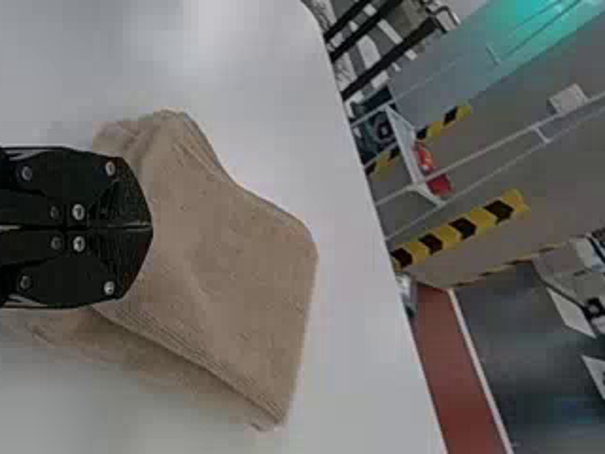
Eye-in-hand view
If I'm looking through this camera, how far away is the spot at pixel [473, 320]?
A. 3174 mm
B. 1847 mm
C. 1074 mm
A
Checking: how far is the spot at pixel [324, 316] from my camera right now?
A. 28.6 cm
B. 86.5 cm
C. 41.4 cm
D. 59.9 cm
C
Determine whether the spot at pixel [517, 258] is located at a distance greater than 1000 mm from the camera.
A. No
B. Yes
B
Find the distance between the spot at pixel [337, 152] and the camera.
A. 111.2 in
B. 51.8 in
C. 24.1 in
C
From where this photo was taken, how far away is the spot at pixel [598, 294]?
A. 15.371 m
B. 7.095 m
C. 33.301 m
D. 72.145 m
B
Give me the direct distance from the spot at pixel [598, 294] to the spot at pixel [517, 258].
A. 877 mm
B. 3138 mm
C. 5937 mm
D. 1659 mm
C
